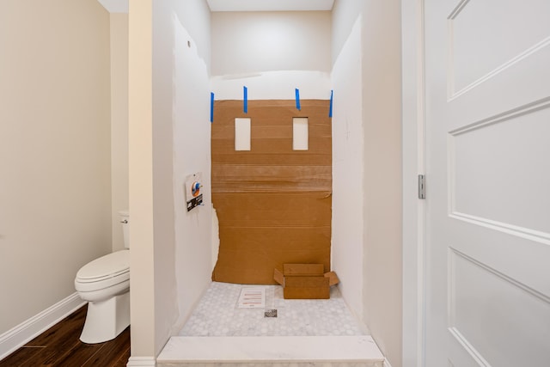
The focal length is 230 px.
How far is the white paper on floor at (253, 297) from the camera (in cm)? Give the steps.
Endpoints: (238, 297), (265, 297)
True size ≈ 23.3 cm
Apparent size = 265 - 238 = 27 px
Distance from the camera = focal length × true size / apparent size = 230 × 23.3 / 27 = 198.5 cm
